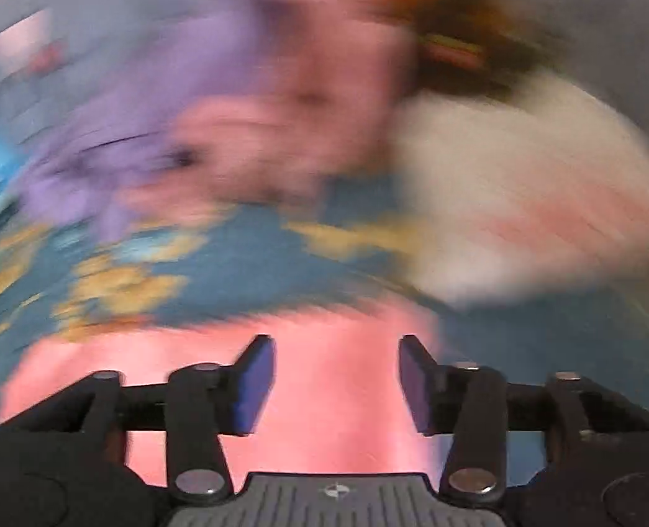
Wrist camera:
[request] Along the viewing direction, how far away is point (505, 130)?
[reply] around 0.316 m
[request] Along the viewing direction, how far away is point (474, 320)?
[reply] around 0.249 m
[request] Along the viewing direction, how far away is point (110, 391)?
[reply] around 0.082 m
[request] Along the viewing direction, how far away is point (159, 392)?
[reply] around 0.087 m
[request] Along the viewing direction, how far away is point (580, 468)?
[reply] around 0.056 m
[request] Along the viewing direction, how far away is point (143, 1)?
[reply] around 0.550 m
